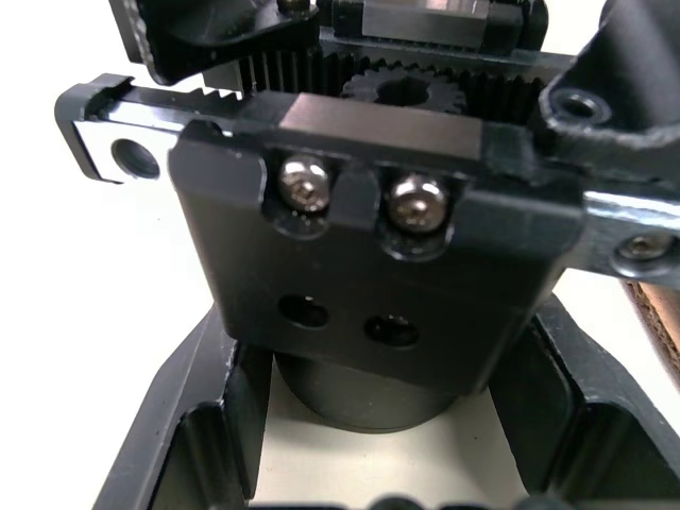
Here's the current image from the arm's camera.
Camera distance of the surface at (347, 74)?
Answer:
The camera sees the surface at (347, 74) at a depth of 6.2 cm.
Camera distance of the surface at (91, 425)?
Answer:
The camera sees the surface at (91, 425) at a depth of 8.6 cm.
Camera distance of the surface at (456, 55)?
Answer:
The camera sees the surface at (456, 55) at a depth of 5.9 cm.
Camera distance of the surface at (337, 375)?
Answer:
The camera sees the surface at (337, 375) at a depth of 6.7 cm.
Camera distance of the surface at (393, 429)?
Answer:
The camera sees the surface at (393, 429) at a depth of 8.3 cm.
